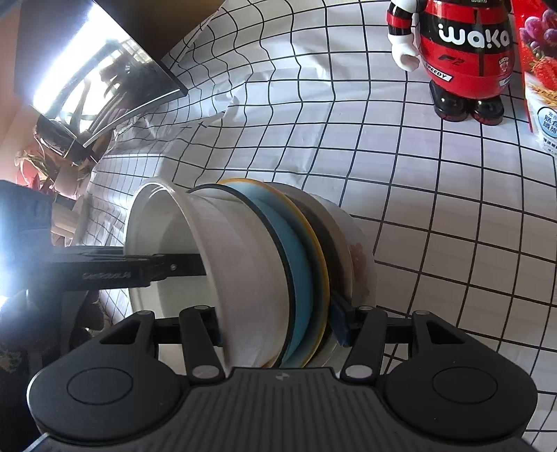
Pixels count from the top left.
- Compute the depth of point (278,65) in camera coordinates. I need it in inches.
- about 12.0in
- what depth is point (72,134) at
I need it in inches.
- about 26.1in
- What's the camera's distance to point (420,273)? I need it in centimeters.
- about 20.1cm
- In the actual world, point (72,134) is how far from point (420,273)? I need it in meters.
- about 1.077m
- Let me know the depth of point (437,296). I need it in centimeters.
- about 18.7cm
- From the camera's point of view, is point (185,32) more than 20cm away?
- yes
